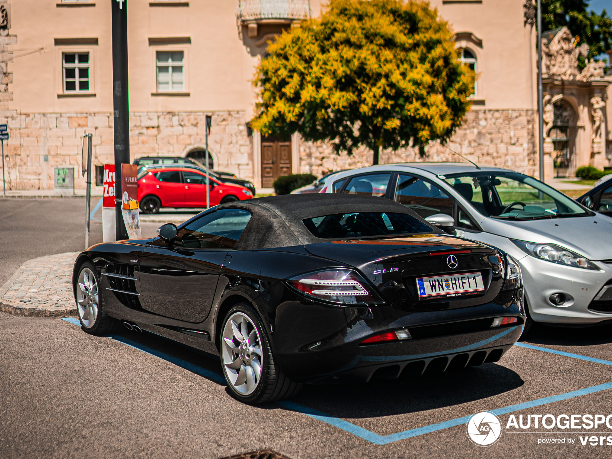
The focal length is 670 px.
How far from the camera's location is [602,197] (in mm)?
8455

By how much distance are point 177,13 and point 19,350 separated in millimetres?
29789

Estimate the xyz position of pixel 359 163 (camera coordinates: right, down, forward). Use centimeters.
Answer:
(270, -332, 3372)

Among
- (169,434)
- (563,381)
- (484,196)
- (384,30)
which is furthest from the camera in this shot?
(384,30)

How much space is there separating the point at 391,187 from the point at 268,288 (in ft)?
12.3

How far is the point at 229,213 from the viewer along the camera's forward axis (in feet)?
16.9

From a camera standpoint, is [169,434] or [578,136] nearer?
[169,434]

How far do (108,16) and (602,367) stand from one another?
32032 mm

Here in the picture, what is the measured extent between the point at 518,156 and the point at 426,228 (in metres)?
31.7

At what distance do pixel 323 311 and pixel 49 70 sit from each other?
1290 inches

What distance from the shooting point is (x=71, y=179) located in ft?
100

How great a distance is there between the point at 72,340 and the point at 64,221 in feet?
43.5

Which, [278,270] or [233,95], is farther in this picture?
[233,95]

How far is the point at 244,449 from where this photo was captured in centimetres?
353

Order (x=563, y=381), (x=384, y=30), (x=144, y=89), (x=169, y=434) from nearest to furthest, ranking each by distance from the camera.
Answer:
(x=169, y=434) → (x=563, y=381) → (x=384, y=30) → (x=144, y=89)

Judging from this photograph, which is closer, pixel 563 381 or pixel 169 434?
pixel 169 434

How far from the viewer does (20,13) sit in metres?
32.9

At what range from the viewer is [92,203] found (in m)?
24.9

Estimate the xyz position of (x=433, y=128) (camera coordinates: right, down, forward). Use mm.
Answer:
(4111, -3233, 21670)

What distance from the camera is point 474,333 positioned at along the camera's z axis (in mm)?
4168

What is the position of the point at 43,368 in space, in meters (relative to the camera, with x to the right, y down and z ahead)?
(-2.02, 1.07, 5.12)

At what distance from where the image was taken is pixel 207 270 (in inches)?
186

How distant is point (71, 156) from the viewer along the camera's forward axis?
1301 inches
